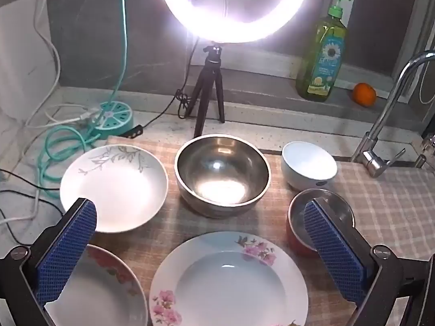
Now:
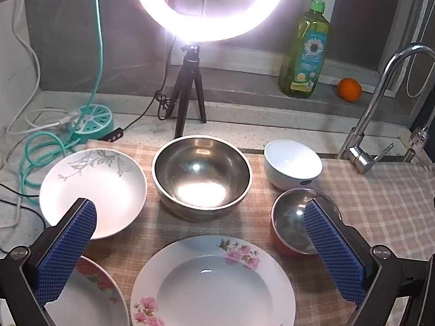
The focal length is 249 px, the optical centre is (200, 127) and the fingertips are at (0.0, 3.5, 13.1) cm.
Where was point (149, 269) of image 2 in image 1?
[168, 263]
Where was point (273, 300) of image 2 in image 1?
[287, 296]
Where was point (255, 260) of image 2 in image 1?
[271, 257]
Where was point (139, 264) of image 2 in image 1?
[157, 258]
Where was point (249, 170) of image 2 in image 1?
[268, 169]
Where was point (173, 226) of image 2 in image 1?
[192, 222]
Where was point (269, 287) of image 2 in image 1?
[283, 284]
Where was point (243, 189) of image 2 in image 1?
[262, 188]
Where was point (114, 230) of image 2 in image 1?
[134, 224]
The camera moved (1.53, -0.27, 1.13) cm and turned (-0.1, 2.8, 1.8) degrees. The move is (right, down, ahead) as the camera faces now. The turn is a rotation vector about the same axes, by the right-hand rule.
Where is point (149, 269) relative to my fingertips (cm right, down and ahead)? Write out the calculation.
Match in image 1: (168, 263)
Lens distortion: too large to triangulate
Depth by eye: about 27.1 cm
Right of the camera: about -6.4 cm
Down from the camera: about 17.8 cm
Offset = (right, down, depth) - fingertips = (-6.4, 17.8, 27.1) - (0.0, 3.5, 13.1) = (-6.4, 14.3, 14.0) cm
Would closing now pinch that exact spot? no
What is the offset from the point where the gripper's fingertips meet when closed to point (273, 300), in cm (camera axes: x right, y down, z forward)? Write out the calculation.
Match in image 1: (287, 296)
Lens distortion: significant, but it mostly cancels in the depth
Corrected for the turn = (287, 296) rotated by (0.1, -2.8, -1.8) degrees = (279, 290)
Shift in y = 290 - 300 = -10 px
Pixels from centre = 290 - 127 = 163 px
Depth = (focal length * move down - pixels from centre * move ahead) / shift = (249 * (-0.27) - 163 * 1.13) / (-10) = (-67.23 - 184.19) / (-10) = -251.42 / (-10) = 25.1 cm
Right of the camera: about 9.3 cm
Down from the camera: about 22.0 cm
Offset = (right, down, depth) - fingertips = (9.3, 22.0, 25.1) - (0.0, 3.5, 13.1) = (9.3, 18.5, 12.0) cm
Would closing now pinch that exact spot? no
